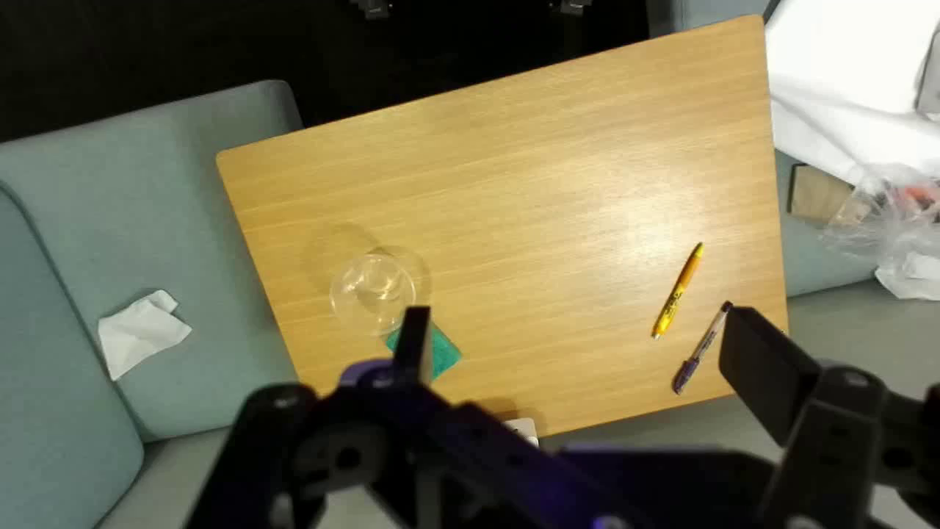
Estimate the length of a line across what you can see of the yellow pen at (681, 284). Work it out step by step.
True span ≈ 13.6 cm
Opposite edges: (655, 339), (702, 244)
Span in pixels = √((702 − 655)² + (339 − 244)²) = 106 px
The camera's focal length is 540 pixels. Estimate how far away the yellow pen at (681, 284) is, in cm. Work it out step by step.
Distance = focal length × true span / span in pixels = 540 × 13.6 / 106 = 69.3 cm
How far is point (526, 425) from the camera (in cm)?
72.5
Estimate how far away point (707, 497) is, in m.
0.085
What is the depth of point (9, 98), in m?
1.339
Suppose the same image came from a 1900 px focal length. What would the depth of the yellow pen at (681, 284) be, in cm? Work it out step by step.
Distance = focal length × true span / span in pixels = 1900 × 13.6 / 106 = 243.8 cm
